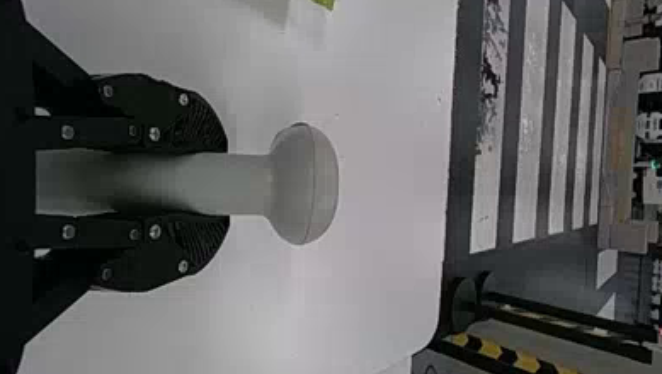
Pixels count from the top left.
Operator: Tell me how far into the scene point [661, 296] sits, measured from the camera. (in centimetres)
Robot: 1026.0 centimetres or so.
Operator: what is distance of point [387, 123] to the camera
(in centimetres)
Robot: I'd say 39.8 centimetres.
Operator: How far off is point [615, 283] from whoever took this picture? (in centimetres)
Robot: About 651.6 centimetres from the camera.
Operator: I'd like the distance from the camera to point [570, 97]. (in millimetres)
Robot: Close to 3730 millimetres.
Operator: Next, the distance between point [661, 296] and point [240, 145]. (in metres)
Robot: Best guess: 14.189 metres.
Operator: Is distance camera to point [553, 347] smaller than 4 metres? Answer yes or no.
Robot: yes
